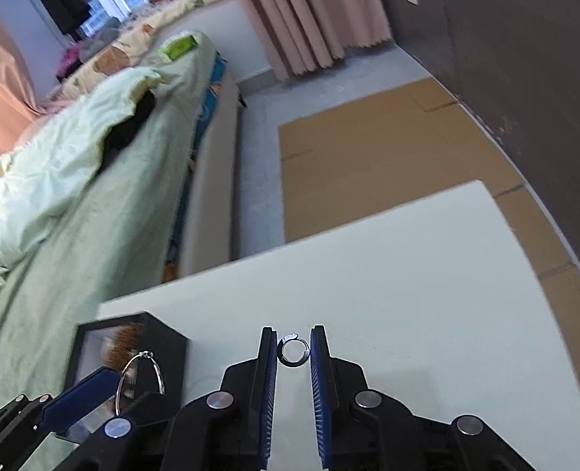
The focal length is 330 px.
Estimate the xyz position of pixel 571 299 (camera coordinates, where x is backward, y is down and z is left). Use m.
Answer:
(-0.506, 0.125, -0.597)

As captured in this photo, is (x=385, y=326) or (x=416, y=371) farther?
(x=385, y=326)

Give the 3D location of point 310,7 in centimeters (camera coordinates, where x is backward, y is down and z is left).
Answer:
(-124.6, -103.5, -9.0)

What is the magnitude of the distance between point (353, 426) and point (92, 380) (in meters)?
0.16

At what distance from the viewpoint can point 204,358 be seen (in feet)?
0.87

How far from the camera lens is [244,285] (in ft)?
0.98

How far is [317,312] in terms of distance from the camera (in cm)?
25.2

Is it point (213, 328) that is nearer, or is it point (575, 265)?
point (213, 328)

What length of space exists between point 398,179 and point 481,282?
0.75m

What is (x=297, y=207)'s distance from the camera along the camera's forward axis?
100.7cm

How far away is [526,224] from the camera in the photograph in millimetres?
656

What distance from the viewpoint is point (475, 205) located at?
0.802 feet

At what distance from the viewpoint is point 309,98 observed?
4.618 feet

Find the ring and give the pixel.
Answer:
(292, 353)

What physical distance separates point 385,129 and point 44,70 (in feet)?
7.62

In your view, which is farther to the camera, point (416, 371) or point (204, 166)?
point (204, 166)

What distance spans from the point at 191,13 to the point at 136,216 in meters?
1.33

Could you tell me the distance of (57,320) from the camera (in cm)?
39.8
